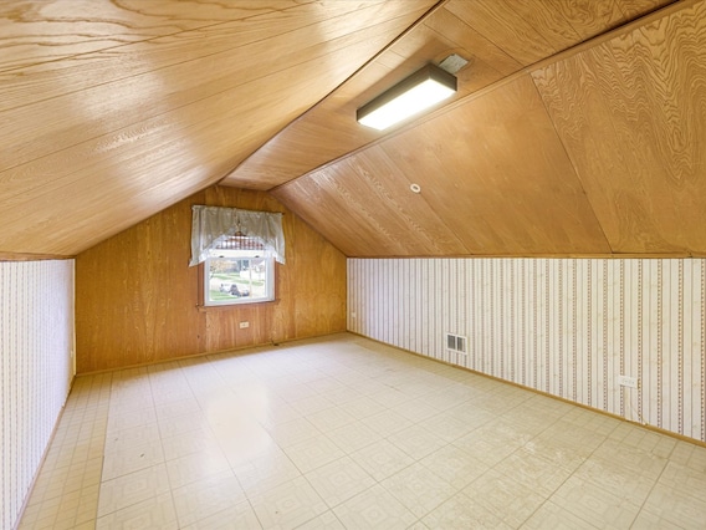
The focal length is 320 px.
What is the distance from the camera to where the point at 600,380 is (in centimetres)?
285

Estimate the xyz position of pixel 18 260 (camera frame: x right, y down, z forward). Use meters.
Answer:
(-1.91, -0.02, 1.87)

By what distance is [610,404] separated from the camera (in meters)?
2.79

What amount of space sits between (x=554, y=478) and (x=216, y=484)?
2.08 m

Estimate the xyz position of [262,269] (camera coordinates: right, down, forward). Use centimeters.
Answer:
(-145, 7, 523)

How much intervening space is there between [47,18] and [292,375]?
374 cm

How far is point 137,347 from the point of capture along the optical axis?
13.6ft

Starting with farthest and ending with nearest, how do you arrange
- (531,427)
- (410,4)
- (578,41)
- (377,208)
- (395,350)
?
1. (395,350)
2. (377,208)
3. (531,427)
4. (578,41)
5. (410,4)

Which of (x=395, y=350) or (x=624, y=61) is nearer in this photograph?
(x=624, y=61)

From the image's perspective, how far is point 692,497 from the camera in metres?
1.85

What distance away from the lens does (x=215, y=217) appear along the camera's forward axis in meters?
4.55

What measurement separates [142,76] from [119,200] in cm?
175

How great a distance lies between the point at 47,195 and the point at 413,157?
2.35m

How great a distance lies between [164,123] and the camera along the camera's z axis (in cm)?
123

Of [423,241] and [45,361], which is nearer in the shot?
[45,361]

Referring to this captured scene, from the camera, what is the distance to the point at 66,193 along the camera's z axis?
1.40 meters

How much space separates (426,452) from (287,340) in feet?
11.3

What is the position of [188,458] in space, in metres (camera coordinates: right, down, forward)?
(-1.14, 1.34, 2.25)

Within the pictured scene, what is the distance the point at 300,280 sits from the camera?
5460 mm

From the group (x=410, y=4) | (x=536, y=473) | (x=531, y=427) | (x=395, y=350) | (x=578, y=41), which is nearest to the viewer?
(x=410, y=4)

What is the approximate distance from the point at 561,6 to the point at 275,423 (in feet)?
10.2

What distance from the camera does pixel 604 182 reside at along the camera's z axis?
7.01 ft

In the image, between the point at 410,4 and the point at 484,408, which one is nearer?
the point at 410,4
